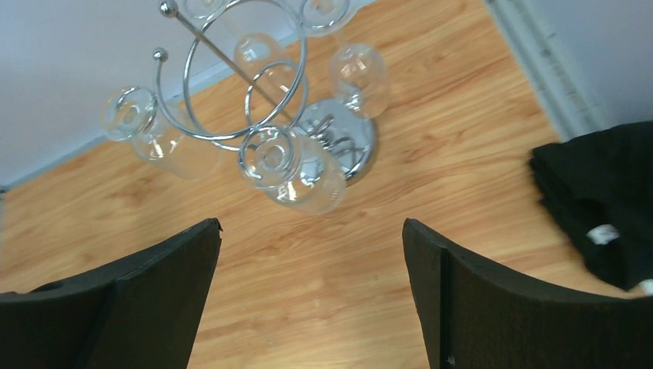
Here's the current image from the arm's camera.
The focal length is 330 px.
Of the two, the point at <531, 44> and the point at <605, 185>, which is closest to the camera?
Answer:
the point at <605, 185>
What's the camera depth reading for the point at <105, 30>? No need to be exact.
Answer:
approximately 51cm
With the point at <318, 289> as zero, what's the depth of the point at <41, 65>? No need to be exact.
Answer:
approximately 8cm
